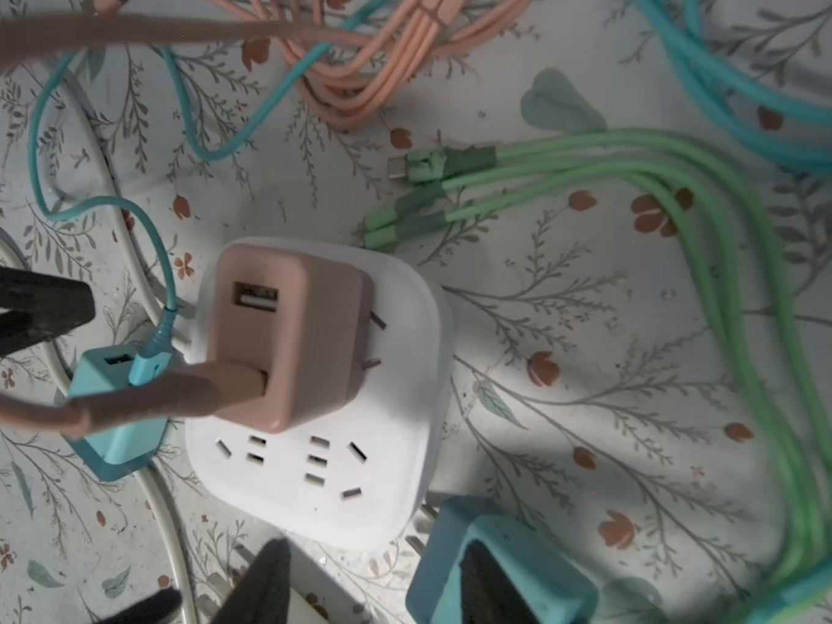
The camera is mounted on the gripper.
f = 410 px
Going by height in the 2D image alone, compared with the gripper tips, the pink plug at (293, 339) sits higher.
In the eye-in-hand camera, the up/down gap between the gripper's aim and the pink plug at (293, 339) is 44 millimeters up.
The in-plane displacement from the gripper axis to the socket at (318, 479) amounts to 19 millimeters left and 21 millimeters down.
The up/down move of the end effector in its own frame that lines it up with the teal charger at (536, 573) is 23 millimeters down.
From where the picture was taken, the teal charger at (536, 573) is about 117 millimeters away.
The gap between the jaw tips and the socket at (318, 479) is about 53 millimeters.
